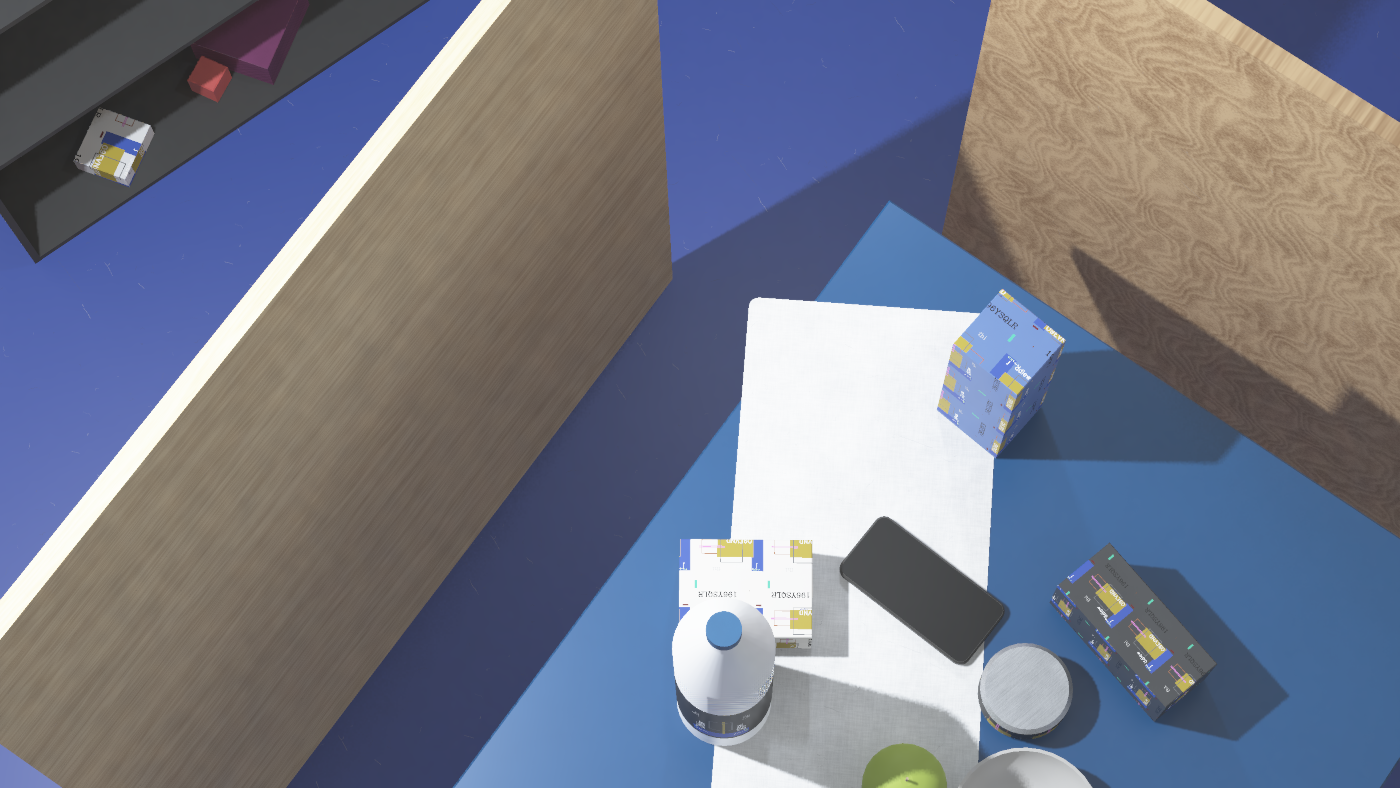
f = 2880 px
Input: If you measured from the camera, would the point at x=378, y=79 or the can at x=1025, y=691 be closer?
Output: can at x=1025, y=691
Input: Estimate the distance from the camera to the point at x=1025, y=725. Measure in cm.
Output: 262
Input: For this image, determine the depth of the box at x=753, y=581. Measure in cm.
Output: 265
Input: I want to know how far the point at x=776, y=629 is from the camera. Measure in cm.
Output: 263
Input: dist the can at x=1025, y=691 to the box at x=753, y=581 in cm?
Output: 27
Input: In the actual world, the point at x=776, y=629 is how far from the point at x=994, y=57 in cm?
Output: 61
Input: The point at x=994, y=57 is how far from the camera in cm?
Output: 281
